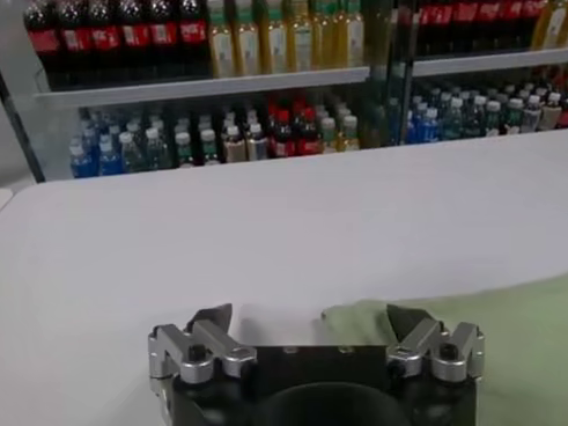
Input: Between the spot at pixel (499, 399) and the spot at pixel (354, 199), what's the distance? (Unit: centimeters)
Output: Best guess: 19.9 centimeters.
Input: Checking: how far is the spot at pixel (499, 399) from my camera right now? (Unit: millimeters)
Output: Roughly 197 millimeters from the viewpoint.
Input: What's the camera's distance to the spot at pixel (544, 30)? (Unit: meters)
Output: Roughly 1.140 meters.
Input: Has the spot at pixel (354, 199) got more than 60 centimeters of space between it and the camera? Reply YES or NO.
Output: NO
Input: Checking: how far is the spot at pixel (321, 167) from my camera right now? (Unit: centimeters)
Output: The depth is 40.7 centimeters.
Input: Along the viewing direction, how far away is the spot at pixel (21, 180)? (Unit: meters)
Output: It's about 1.712 meters away.
